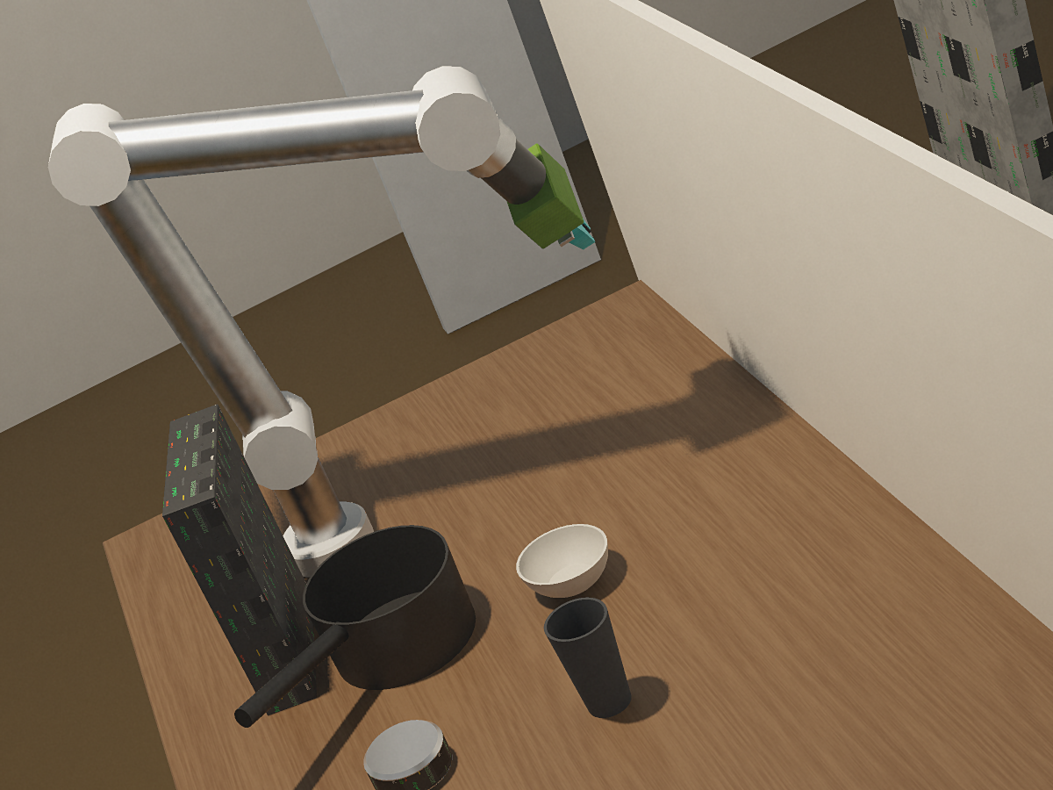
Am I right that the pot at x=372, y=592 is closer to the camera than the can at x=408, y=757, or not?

No.

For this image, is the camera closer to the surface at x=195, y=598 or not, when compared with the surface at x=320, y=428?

Yes.

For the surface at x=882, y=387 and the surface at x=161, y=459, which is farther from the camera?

The surface at x=161, y=459.

